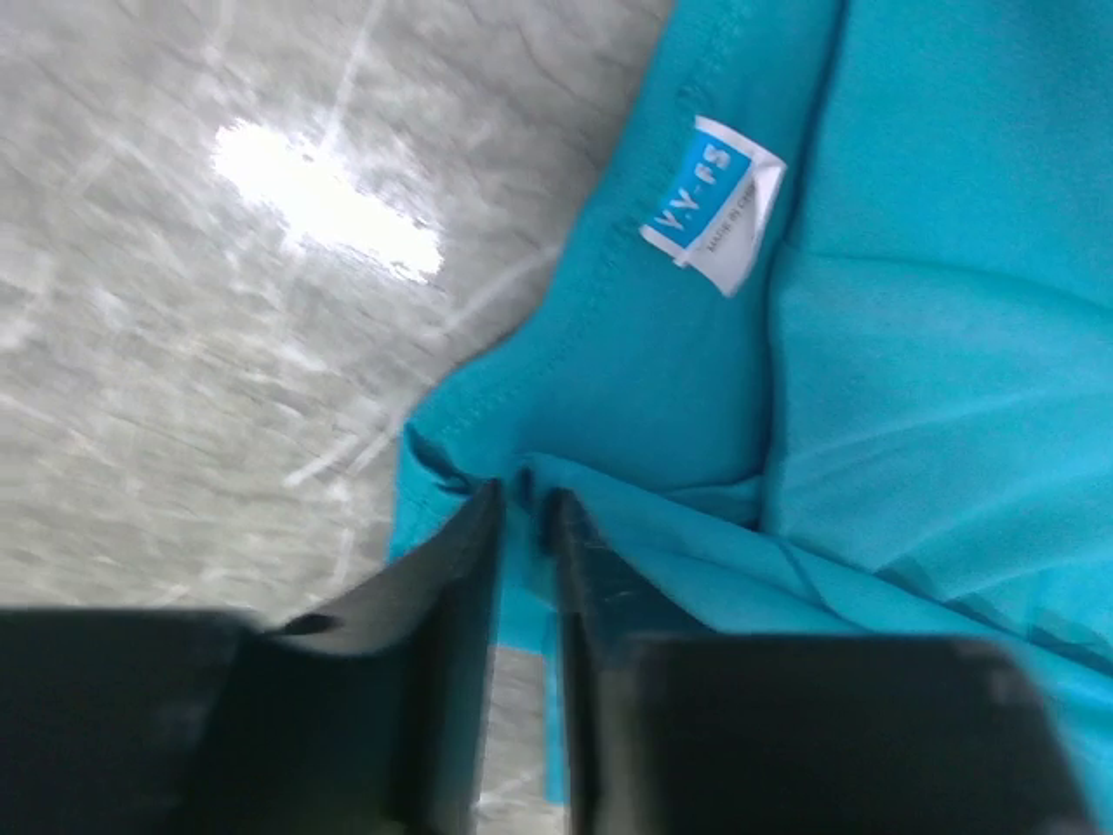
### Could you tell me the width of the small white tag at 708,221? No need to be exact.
Approximately 2cm.

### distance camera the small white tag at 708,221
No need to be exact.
13cm from the camera.

